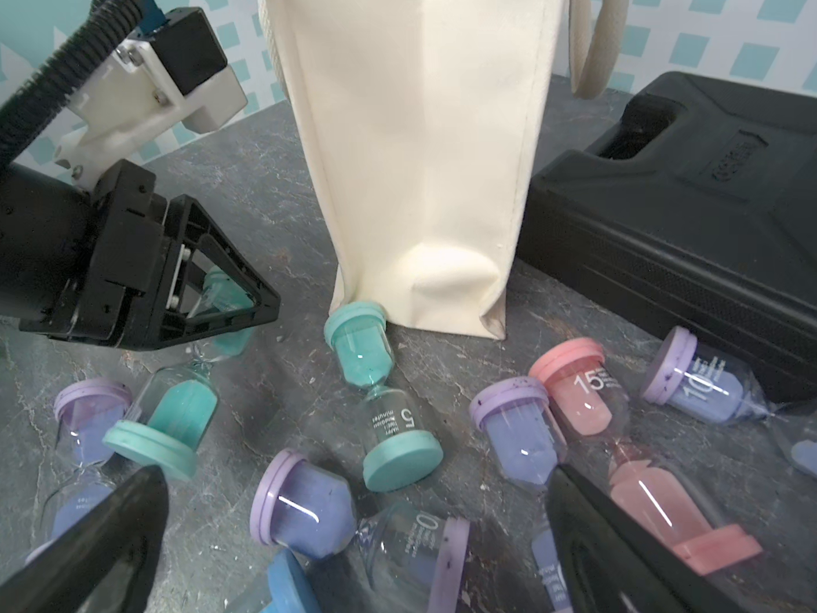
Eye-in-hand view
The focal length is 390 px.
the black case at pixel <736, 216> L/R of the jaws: right
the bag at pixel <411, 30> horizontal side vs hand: right
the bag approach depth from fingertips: 14.1 centimeters
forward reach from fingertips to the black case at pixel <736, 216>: 16.1 centimeters
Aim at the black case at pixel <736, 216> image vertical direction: up
